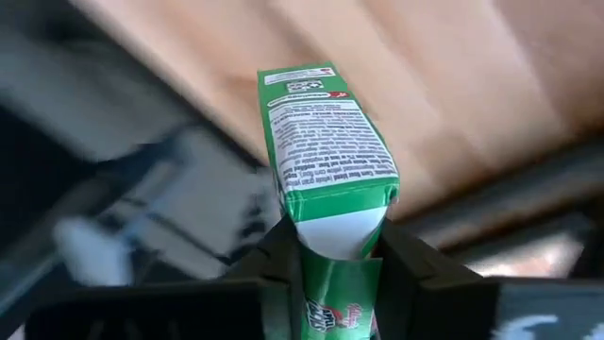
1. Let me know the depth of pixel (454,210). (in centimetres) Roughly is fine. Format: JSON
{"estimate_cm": 24}
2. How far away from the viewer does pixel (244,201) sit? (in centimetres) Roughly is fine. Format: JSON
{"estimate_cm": 29}
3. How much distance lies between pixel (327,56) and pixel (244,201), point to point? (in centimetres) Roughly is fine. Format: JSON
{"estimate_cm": 16}
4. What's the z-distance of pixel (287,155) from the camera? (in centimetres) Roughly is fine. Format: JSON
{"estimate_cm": 8}
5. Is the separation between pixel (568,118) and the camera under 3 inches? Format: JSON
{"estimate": false}
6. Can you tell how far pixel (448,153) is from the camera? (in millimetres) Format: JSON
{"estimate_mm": 220}
